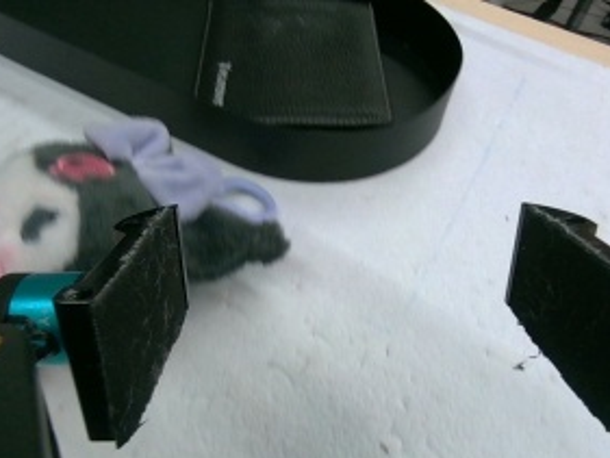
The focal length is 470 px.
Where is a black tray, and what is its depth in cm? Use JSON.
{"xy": [109, 37], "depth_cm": 26.7}
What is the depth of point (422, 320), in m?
0.181
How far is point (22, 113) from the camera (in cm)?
22.6
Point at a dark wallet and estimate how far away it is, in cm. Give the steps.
Position in the image: (289, 68)
Edge pixels: (200, 64), (380, 64)
Size in the image = 380 − 200 = 180 px
True size ≈ 9.4 cm
Distance from the camera = focal length × true size / size in the image = 470 × 9.4 / 180 = 24.5 cm
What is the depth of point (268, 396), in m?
0.158
